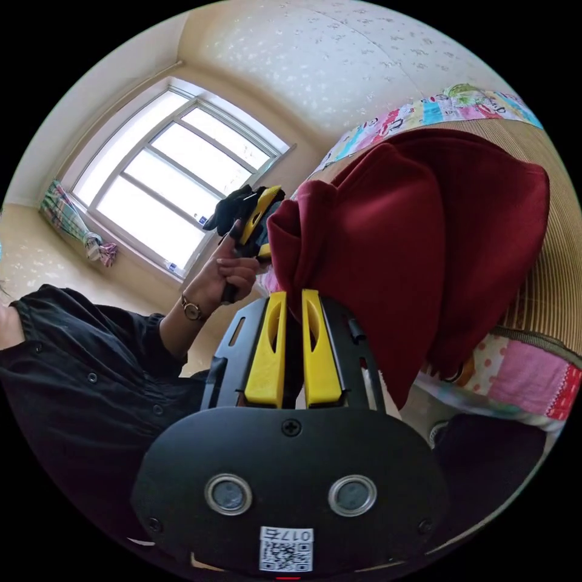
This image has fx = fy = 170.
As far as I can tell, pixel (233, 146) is 4.1 ft from the camera.
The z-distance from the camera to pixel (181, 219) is 4.2 ft.
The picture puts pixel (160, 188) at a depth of 3.7 ft.
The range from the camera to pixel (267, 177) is 4.4 ft.
